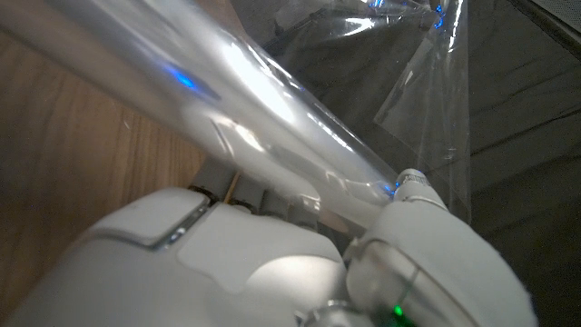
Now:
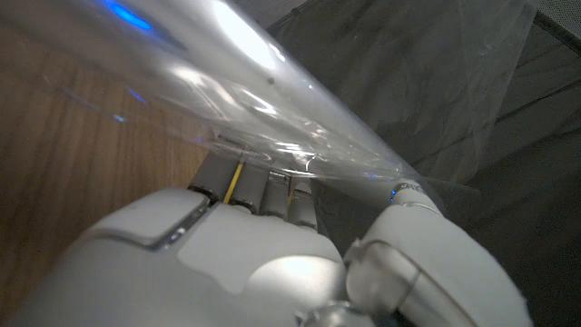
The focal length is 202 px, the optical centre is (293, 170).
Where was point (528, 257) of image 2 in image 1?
[528, 275]
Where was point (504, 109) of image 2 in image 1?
[518, 127]
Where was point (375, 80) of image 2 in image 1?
[389, 89]
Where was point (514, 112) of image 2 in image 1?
[528, 130]
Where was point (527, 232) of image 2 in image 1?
[530, 251]
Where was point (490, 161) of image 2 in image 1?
[499, 178]
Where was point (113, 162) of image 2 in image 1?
[167, 182]
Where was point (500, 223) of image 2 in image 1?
[503, 240]
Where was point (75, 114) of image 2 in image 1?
[144, 147]
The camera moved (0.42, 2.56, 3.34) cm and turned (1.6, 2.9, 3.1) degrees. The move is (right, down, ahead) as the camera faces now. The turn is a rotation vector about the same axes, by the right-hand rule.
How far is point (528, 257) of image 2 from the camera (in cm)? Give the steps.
In image 1: (528, 275)
Lens distortion: small, but non-square pixels can throw off triangulation
Estimated depth ≈ 41.2 cm
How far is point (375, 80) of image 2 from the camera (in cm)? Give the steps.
In image 1: (389, 89)
Lens distortion: small, but non-square pixels can throw off triangulation
Estimated depth ≈ 65.6 cm
